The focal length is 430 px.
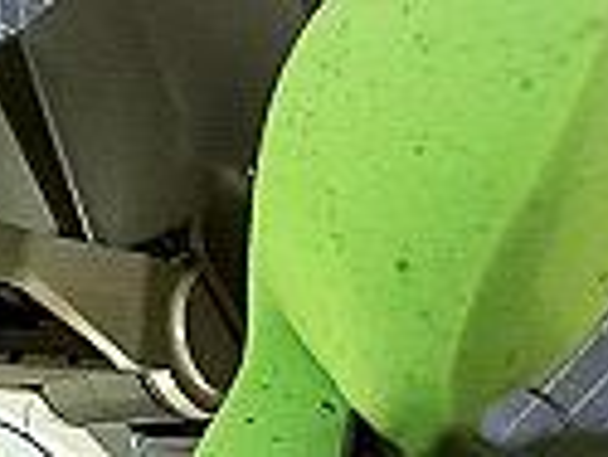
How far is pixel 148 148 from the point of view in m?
0.39

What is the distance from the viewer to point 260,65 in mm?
282

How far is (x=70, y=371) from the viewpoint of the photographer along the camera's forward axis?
272 millimetres

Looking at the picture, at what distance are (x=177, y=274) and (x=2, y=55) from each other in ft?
1.03

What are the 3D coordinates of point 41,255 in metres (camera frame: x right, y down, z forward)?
(-0.155, 0.016, 0.255)

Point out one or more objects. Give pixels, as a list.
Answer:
- sponge (445, 221)

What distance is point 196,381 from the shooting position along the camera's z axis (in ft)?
0.96

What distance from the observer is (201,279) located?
0.31 metres

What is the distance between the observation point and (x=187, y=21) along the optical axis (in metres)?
0.29

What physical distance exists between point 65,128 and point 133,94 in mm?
105

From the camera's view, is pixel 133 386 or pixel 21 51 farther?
pixel 21 51

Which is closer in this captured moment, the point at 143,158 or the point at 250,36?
the point at 250,36

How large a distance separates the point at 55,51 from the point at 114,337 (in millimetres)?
303

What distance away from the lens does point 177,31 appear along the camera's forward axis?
0.30 metres

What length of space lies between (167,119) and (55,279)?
168mm

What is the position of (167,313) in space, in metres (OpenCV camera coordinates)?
(-0.094, 0.059, 0.296)

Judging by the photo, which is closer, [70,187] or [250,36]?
[250,36]

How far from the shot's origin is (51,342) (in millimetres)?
260
